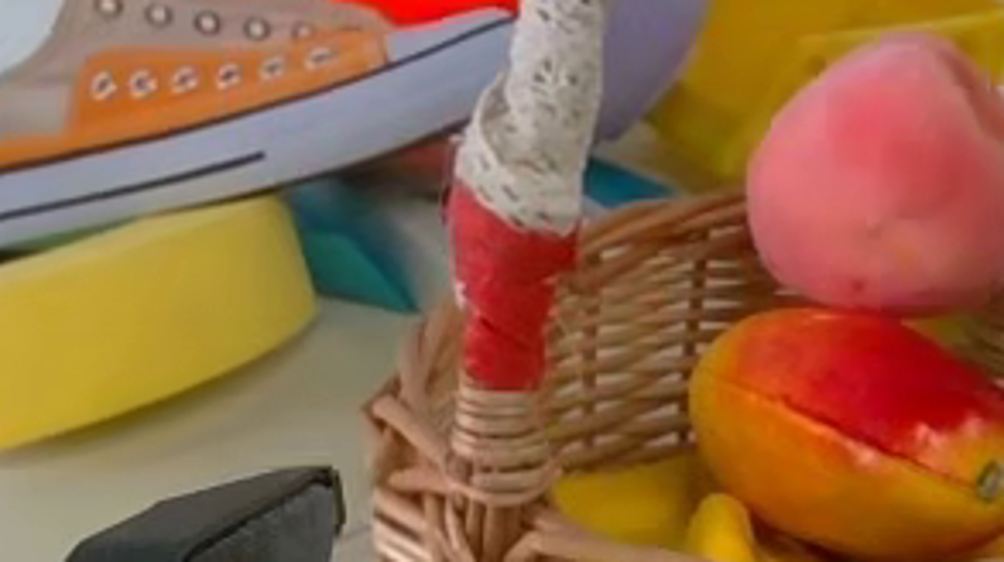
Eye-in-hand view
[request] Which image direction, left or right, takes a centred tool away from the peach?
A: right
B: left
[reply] B: left
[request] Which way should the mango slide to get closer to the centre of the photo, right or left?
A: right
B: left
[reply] B: left
